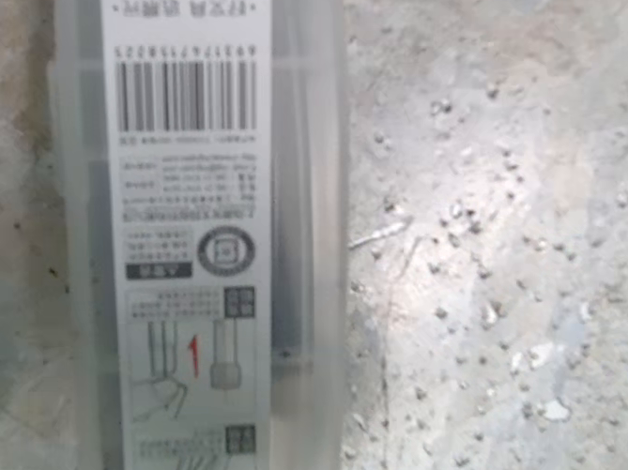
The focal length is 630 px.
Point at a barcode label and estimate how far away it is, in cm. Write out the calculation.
Position in the image: (175, 97)
Edge pixels: (117, 97), (256, 95)
Apparent span = √((256 - 117)² + (97 - 95)²) = 139 px
True span ≈ 2.0 cm
Distance = focal length · true span / apparent span = 630 · 2.0 / 139 = 9.1 cm
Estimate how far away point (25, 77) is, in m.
0.106
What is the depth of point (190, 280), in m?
0.096
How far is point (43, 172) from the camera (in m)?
0.110
